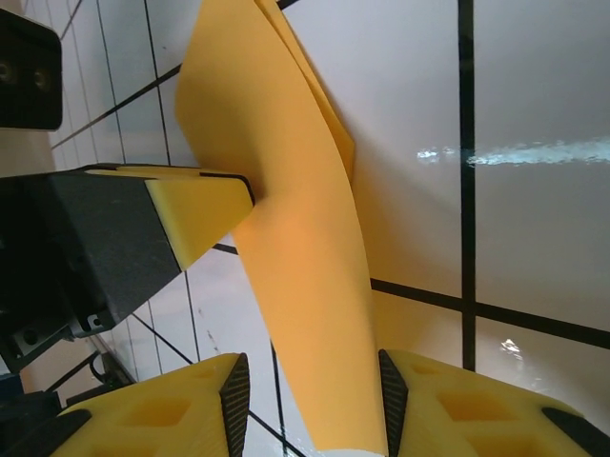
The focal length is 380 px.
Between the spot at pixel [91, 316] and the spot at pixel [595, 106], the one that lies farther from the camera is the spot at pixel [91, 316].
Relative to the camera, the spot at pixel [254, 256] sits at a depth of 18 centimetres.
As for the spot at pixel [280, 274] and the spot at pixel [98, 267], the farther away is the spot at pixel [280, 274].
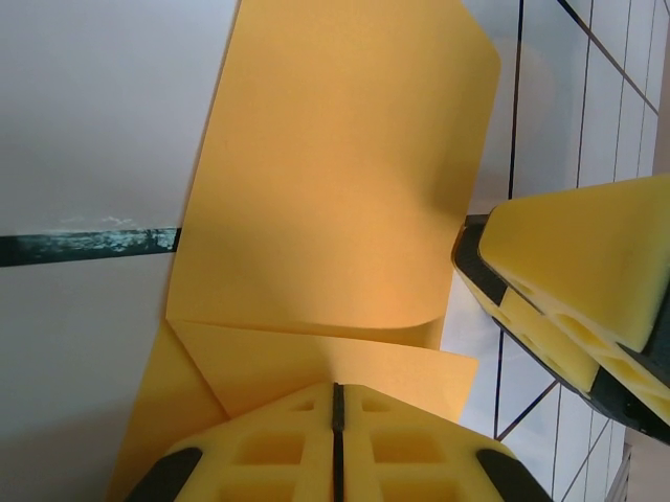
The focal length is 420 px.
Between the spot at pixel [266, 263] and the spot at pixel [77, 208], the one that lies farther from the camera is the spot at pixel [266, 263].
Relative to the camera, the spot at pixel [454, 306] sits at a depth of 14 centimetres.
As for the spot at pixel [581, 29] and the spot at pixel [191, 453], the farther away is the spot at pixel [581, 29].
